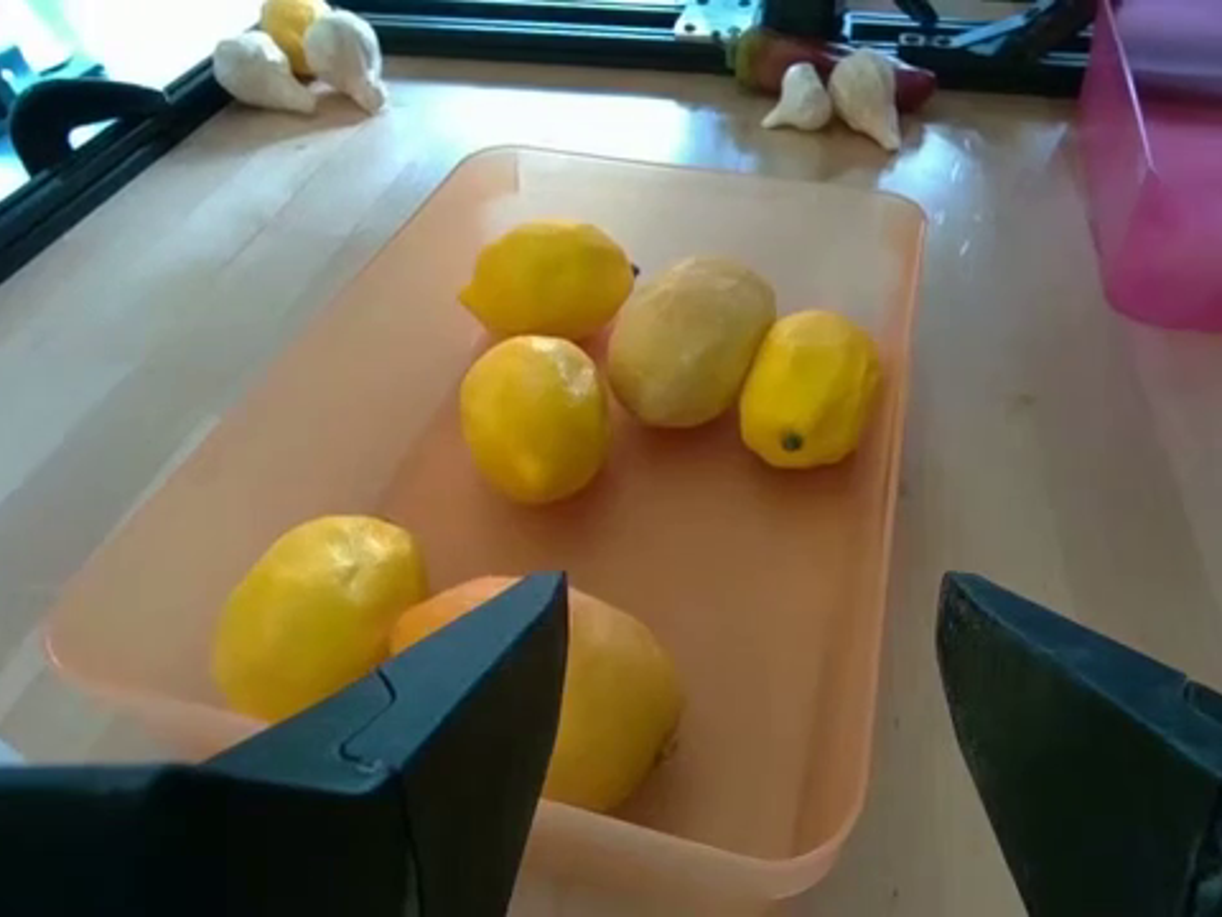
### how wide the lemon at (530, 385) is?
My estimate is 0.048 m.

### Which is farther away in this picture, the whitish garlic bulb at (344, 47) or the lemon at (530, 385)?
The whitish garlic bulb is farther.

